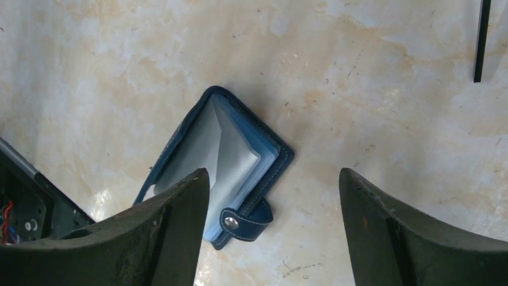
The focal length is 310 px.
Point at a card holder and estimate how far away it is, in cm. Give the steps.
Pixel: (223, 141)
Endpoints: (169, 140), (266, 194)
Apparent span = sqrt((266 - 169)^2 + (194 - 140)^2) = 111 px
Physical span ≈ 7.9 cm
Distance from the camera = focal length * physical span / apparent span = 310 * 7.9 / 111 = 22.1 cm
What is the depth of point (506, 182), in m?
0.157
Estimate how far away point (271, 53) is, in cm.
21.1
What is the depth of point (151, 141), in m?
0.271
